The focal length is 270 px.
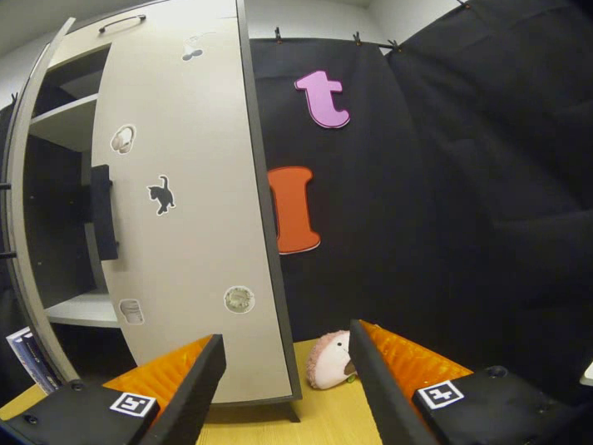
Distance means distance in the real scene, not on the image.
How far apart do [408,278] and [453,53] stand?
1.016 m

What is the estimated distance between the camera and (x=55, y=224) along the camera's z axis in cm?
44.2

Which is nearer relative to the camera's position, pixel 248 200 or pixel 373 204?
pixel 248 200

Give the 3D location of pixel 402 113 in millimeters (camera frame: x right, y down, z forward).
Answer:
(443, -500, 943)

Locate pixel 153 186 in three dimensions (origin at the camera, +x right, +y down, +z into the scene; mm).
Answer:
(-191, -54, 316)

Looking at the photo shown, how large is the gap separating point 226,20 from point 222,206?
40.1 cm

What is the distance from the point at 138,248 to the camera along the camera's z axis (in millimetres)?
310

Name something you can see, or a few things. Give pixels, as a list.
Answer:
- pink plush toy (331, 359)

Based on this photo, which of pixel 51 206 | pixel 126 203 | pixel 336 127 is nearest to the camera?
pixel 126 203

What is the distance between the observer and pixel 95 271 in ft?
1.993

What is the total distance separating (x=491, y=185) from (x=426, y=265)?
441 millimetres

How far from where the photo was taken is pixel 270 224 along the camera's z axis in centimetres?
36.1

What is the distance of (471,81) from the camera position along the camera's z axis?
0.656m

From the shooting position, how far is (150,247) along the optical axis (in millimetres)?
314

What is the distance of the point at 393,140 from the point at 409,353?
99.4 centimetres

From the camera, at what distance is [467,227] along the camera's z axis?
0.817m

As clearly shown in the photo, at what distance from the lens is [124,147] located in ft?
0.998
